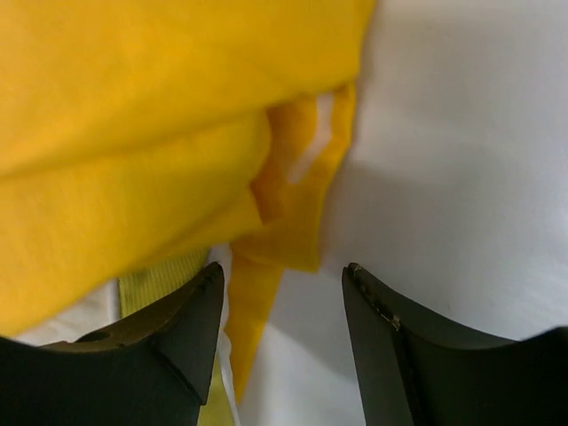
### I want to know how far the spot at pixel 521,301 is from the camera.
roughly 11.7cm

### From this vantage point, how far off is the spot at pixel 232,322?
roughly 16.9cm

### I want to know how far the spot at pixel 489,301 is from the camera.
roughly 12.3cm

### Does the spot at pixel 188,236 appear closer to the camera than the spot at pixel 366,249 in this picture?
yes

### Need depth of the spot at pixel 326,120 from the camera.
roughly 12.3cm

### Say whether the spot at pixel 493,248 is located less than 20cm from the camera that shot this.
yes

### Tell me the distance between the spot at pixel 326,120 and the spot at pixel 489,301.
roughly 8.6cm

